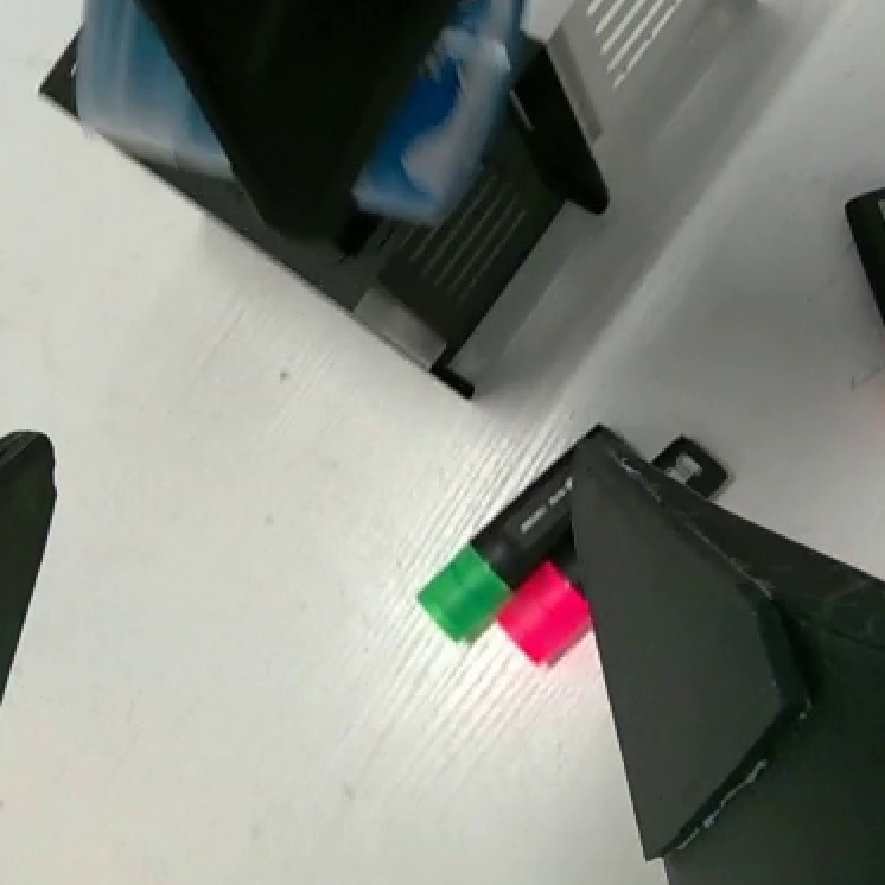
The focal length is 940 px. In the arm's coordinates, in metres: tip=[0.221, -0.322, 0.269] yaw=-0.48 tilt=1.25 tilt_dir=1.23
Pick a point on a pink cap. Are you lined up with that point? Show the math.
Pink cap: pixel (544, 615)
Going straight down, the gripper lands at: (579, 590)
Gap right in the image ≈ -0.011 m
Gap up in the image ≈ -0.010 m
Image right, in the arm's axes = (cos(yaw), sin(yaw)) = (cos(-0.48), sin(-0.48)) = (0.887, -0.462)
Image up, in the arm's axes = (-sin(yaw), cos(yaw)) = (0.462, 0.887)
Move = gap right * image right + gap up * image up = -0.011 * (0.887, -0.462) + (-0.010) * (0.462, 0.887) = (-0.014, -0.004) m
New position = tip + move = (0.221, -0.322) + (-0.014, -0.004) = (0.207, -0.326) m
Distance to move = sqrt((-0.014)^2 + (-0.004)^2) = 0.015 m
Lined up (within 0.02 m)? 0.015 < 0.02, so yes
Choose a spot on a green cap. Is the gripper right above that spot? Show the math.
Green cap: pixel (461, 599)
Going straight down, the gripper lands at: (579, 590)
Gap right in the image ≈ -0.045 m
Gap up in the image ≈ -0.003 m
Image right, in the arm's axes = (cos(yaw), sin(yaw)) = (cos(-0.48), sin(-0.48)) = (0.887, -0.462)
Image up, in the arm's axes = (-sin(yaw), cos(yaw)) = (0.462, 0.887)
Move = gap right * image right + gap up * image up = -0.045 * (0.887, -0.462) + (-0.003) * (0.462, 0.887) = (-0.041, 0.018) m
New position = tip + move = (0.221, -0.322) + (-0.041, 0.018) = (0.180, -0.304) m
Distance to move = sqrt((-0.041)^2 + 0.018^2) = 0.045 m
Lined up (within 0.02 m)? 0.045 >= 0.02, so no
